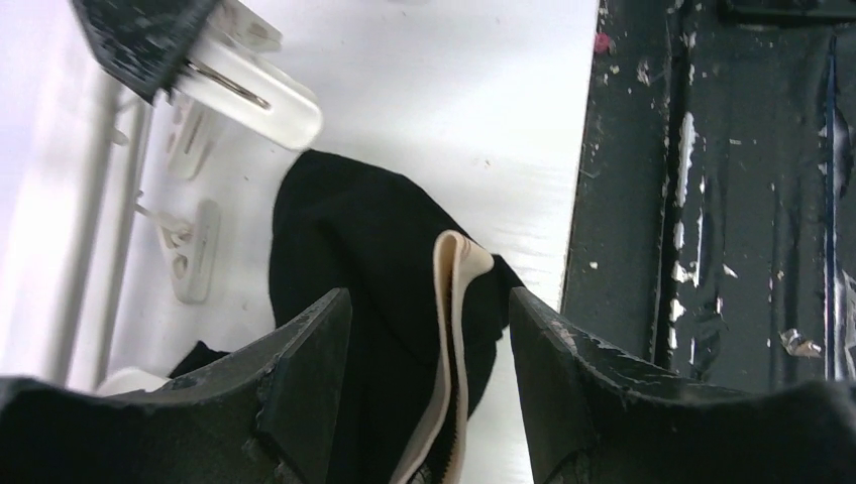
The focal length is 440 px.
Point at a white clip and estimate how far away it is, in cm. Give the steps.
Location: (188, 239)
Opposite edges: (178, 219), (185, 302)
Apparent span = √((185 - 178)² + (302 - 219)²) = 83 px
Physical span ≈ 4.6 cm
Distance = focal length · physical span / apparent span = 440 · 4.6 / 83 = 24.4 cm
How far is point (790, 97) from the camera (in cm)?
20.2
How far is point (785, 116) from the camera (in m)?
0.200
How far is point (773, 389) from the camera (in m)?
0.175
